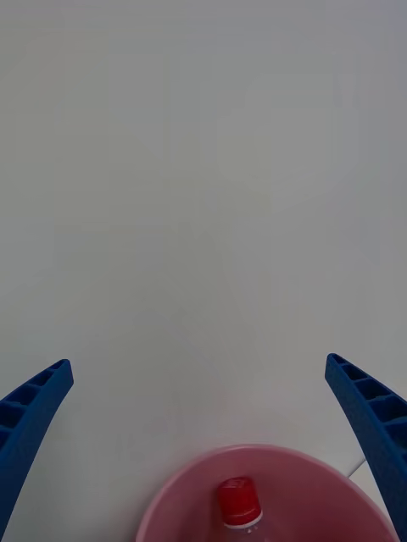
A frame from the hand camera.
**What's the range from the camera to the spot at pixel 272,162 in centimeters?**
26.4 cm

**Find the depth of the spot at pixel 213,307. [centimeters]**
24.8 cm

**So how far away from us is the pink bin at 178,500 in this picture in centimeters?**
24.4 cm

